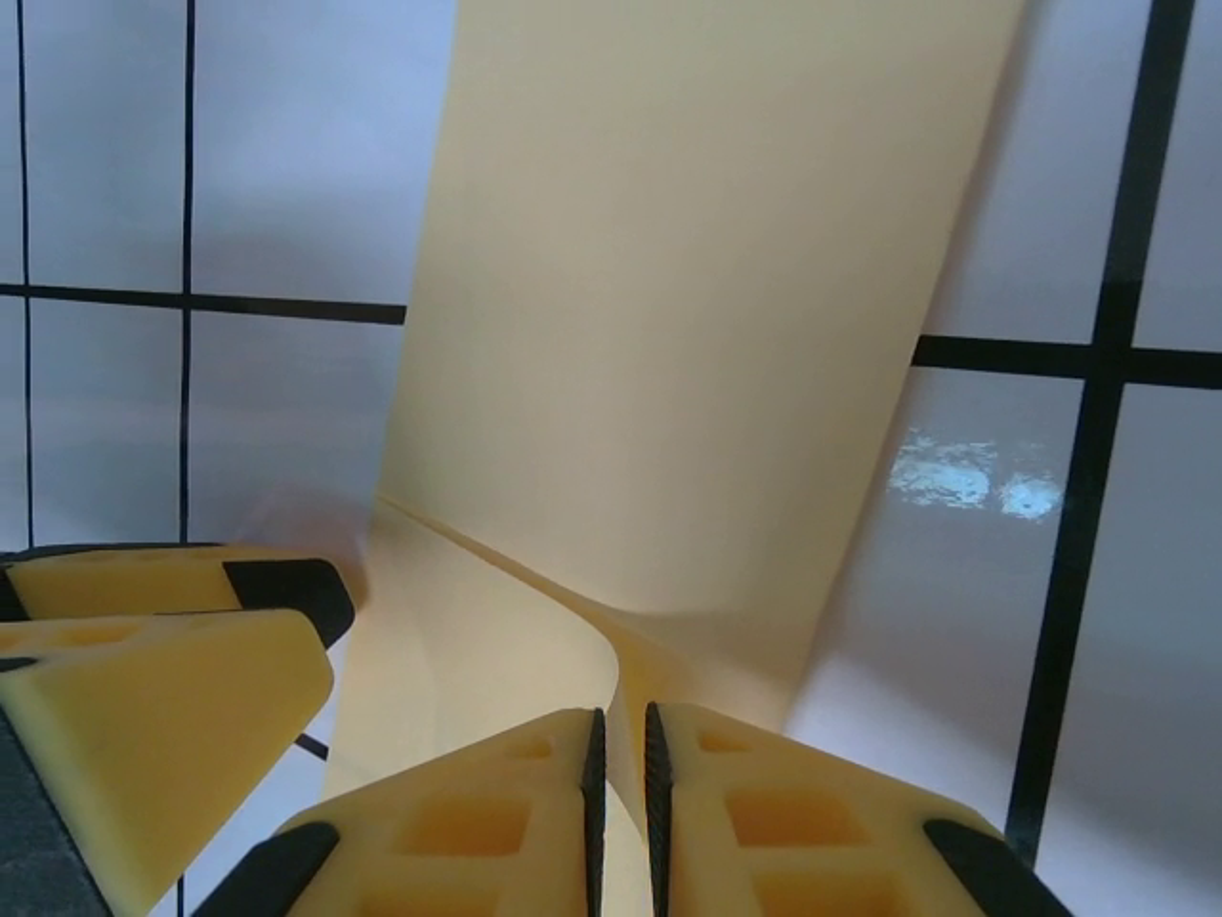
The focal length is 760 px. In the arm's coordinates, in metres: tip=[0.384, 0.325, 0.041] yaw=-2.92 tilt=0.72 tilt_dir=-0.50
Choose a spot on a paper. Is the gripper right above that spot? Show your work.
Paper: at (707, 289)
Spot straight below the gripper: (722, 688)
Offset right in the picture ≈ 0.000 m
Offset up in the picture ≈ 0.060 m
Picture right, in the arm's axes = (cos(yaw), sin(yaw)) = (cos(-2.92), sin(-2.92)) = (-0.976, -0.220)
Picture up, in the arm's axes = (-sin(yaw), cos(yaw)) = (0.220, -0.976)
Move = offset right · picture right + offset up · picture up = 0.000 · (-0.976, -0.220) + 0.060 · (0.220, -0.976) = (0.013, -0.059) m
Target = tip + move = (0.384, 0.325) + (0.013, -0.059) = (0.397, 0.266) m
Distance to move = √(0.013² + (-0.059)²) = 0.060 m
Lined up (within 0.02 m)? 0.060 ≥ 0.02, so no
